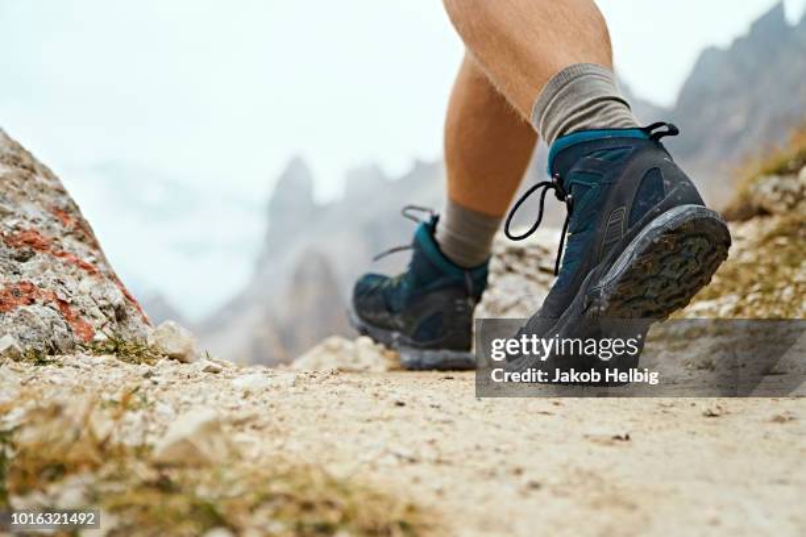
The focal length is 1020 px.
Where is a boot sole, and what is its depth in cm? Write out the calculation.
Location: (643, 284)
Edge pixels: (514, 369), (719, 216)
Apparent size = √((719 − 514)² + (369 − 216)²) = 256 px
Real size ≈ 22.9 cm
Distance = focal length × real size ÷ apparent size = 1020 × 22.9 ÷ 256 = 91.2 cm
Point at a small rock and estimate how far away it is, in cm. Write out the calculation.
Location: (345, 356)
Edge pixels: (294, 361), (393, 354)
Apparent size = √((393 − 294)² + (361 − 354)²) = 99 px
Real size ≈ 17.6 cm
Distance = focal length × real size ÷ apparent size = 1020 × 17.6 ÷ 99 = 181.3 cm
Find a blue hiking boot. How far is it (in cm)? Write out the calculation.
Location: (622, 240)
Edge pixels: (601, 366), (643, 129)
Apparent size = √((643 − 601)² + (366 − 129)²) = 241 px
Real size ≈ 21.9 cm
Distance = focal length × real size ÷ apparent size = 1020 × 21.9 ÷ 241 = 92.7 cm
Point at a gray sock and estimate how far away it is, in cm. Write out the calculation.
Location: (581, 103)
Edge pixels: (532, 112), (623, 96)
Apparent size = √((623 − 532)² + (112 − 96)²) = 92 px
Real size ≈ 8.6 cm
Distance = focal length × real size ÷ apparent size = 1020 × 8.6 ÷ 92 = 95.3 cm
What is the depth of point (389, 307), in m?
1.514
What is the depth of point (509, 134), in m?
1.294
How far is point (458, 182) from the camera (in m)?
1.330
